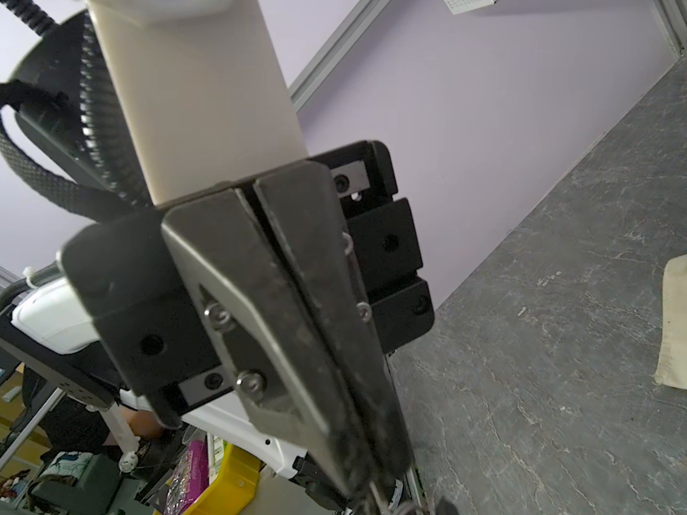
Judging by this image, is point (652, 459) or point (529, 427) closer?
point (652, 459)

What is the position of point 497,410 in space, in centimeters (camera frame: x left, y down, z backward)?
(-18.7, 17.3, -46.9)

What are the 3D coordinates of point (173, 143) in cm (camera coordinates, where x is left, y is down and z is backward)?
(4.3, -2.7, -11.8)

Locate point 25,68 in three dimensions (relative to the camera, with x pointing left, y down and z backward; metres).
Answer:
(0.113, -0.063, -0.176)

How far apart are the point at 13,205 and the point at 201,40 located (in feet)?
2.406

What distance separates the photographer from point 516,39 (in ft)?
2.122

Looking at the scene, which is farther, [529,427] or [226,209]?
[529,427]

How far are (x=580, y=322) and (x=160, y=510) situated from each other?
92.6 cm

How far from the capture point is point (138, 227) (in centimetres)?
12.0

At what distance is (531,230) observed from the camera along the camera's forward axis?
636mm

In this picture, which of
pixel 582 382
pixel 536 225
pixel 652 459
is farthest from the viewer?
pixel 536 225

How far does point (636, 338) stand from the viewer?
0.383 metres

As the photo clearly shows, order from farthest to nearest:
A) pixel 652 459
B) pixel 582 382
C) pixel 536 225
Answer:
pixel 536 225, pixel 582 382, pixel 652 459

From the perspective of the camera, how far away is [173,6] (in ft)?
0.343

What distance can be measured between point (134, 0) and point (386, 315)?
4.02 inches

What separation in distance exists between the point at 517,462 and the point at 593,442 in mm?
83

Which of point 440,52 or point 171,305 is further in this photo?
point 440,52

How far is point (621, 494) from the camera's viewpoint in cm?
30.9

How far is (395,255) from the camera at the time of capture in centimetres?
15.3

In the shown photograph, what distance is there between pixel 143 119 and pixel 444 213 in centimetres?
64.4

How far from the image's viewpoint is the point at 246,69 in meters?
0.121

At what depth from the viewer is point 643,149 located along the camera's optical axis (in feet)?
1.790

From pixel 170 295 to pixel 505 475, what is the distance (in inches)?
16.21
